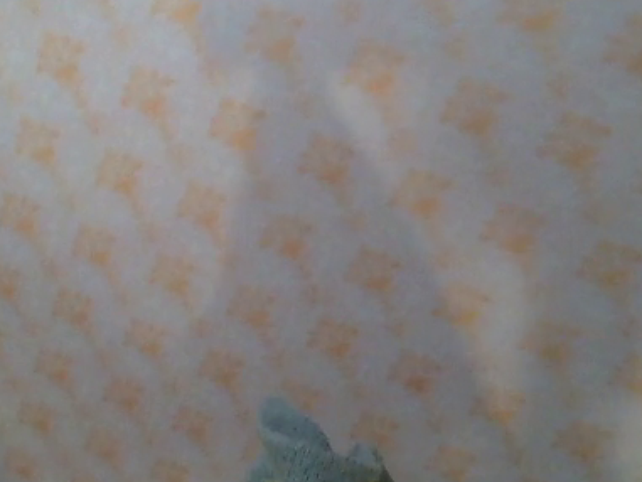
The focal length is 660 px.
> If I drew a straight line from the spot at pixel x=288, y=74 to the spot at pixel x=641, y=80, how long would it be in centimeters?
about 30.2 centimetres
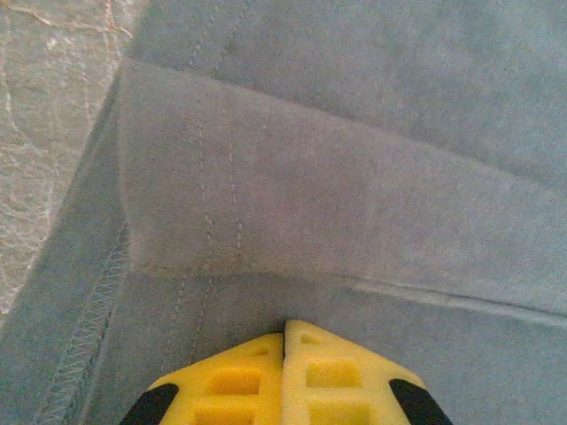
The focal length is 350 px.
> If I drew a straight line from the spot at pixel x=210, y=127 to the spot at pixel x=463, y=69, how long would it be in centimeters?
about 7.0 centimetres
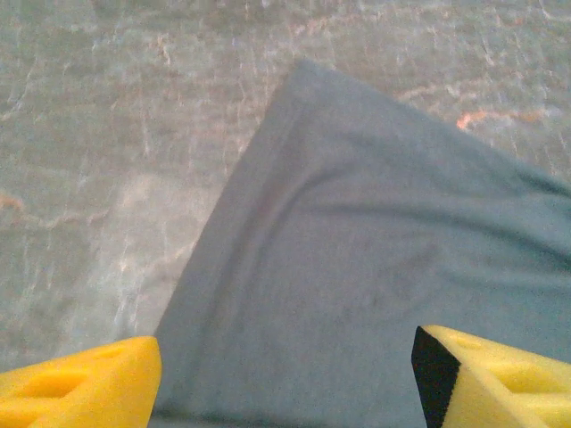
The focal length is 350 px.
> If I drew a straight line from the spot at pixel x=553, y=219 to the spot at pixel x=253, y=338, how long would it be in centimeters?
about 24.0 centimetres
